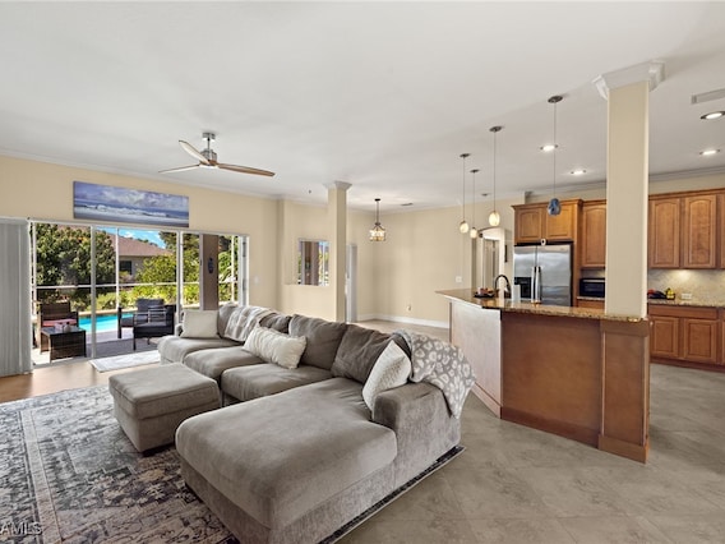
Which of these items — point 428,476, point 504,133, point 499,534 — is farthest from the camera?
point 504,133

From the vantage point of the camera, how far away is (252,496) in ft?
5.47

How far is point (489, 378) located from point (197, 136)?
409 centimetres

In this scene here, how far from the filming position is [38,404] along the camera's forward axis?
12.4ft

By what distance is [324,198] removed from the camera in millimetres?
7839

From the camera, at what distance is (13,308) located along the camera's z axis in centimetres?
477

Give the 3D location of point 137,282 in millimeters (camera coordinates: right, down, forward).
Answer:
(-3670, 175, 6019)

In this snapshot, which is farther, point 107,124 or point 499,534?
point 107,124

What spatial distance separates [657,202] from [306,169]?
5242 millimetres

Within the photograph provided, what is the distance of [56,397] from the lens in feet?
12.9

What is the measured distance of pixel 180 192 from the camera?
6.26 m

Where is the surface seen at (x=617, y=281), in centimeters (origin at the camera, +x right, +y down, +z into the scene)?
(194, 7, 281)

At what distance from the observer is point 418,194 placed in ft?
24.6

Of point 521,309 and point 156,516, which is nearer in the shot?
point 156,516

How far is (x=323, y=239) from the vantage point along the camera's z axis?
8.61m

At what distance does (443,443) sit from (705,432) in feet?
7.95

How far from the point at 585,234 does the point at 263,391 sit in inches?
225

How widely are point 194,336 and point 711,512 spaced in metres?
4.95

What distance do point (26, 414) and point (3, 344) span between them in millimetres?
1870

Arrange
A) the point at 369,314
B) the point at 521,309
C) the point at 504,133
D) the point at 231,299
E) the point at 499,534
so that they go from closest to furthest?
1. the point at 499,534
2. the point at 521,309
3. the point at 504,133
4. the point at 231,299
5. the point at 369,314

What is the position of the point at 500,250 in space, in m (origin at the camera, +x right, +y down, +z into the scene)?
(2.86, -0.44, 7.64)

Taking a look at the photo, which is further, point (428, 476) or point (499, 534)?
point (428, 476)

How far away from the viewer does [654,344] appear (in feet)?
17.7
